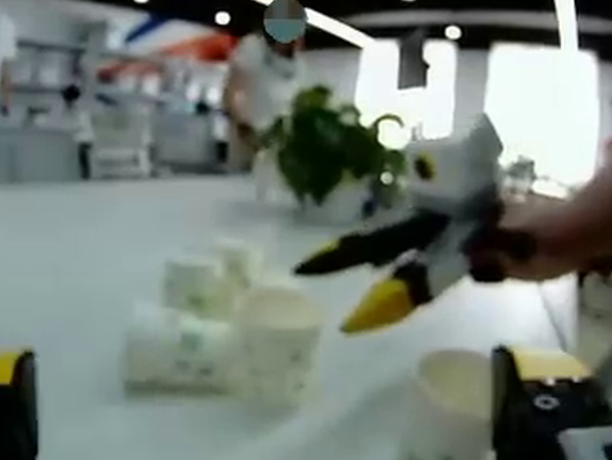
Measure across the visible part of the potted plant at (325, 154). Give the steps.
Real size ~ 32.1 cm
Opposite edges: (268, 131), (395, 184)
Size in pixels = sqrt((395 - 268)**2 + (184 - 131)**2) = 138 px
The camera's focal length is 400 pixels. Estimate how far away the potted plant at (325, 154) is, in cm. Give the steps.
Depth = focal length * real size / size in pixels = 400 * 32.1 / 138 = 93.0 cm
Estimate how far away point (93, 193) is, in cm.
98.7
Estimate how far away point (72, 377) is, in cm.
28.0
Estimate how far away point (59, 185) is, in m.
1.038
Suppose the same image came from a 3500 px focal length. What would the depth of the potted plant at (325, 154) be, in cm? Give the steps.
Depth = focal length * real size / size in pixels = 3500 * 32.1 / 138 = 814.1 cm
